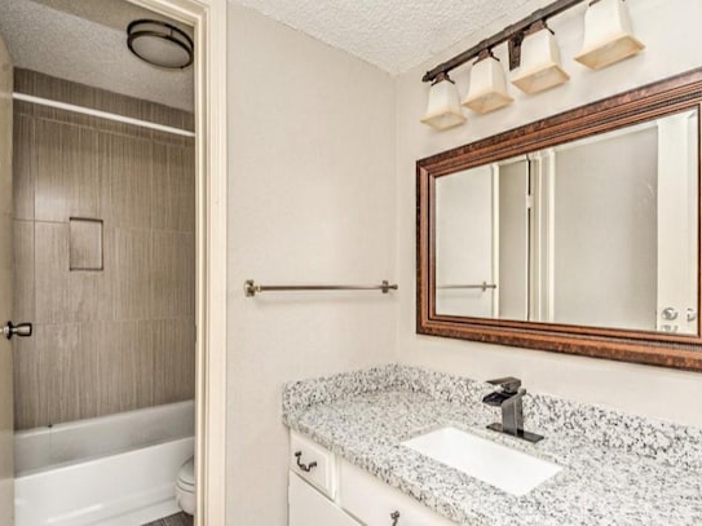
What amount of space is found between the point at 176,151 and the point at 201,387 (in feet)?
6.09

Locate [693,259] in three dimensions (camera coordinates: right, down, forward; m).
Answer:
(0.88, -0.01, 1.02)

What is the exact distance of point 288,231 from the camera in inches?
60.1

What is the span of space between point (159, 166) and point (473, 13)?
2038mm

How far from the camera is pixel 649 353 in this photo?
1082 millimetres

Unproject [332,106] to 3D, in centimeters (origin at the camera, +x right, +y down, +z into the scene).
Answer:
(-8, -66, 167)

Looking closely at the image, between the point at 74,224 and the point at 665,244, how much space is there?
8.81ft

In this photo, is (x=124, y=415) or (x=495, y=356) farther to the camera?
(x=124, y=415)

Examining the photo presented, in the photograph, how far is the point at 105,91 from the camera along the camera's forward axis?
2361 millimetres

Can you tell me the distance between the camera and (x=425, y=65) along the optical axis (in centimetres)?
174

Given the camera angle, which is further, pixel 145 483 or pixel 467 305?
pixel 145 483

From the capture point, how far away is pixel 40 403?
83.9 inches

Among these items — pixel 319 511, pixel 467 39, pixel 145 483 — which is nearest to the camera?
pixel 319 511

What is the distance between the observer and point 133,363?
243 cm

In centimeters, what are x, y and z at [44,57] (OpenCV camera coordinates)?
(-153, -103, 198)

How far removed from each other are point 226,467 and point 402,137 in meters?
1.53

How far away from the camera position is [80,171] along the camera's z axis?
2266mm

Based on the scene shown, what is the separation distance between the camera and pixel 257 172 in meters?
1.46

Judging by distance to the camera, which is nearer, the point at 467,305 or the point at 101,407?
the point at 467,305

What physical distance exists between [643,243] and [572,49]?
0.65m

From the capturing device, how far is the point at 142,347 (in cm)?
247

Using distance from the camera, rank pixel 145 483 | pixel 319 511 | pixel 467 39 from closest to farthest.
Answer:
pixel 319 511, pixel 467 39, pixel 145 483

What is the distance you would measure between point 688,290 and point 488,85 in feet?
2.84
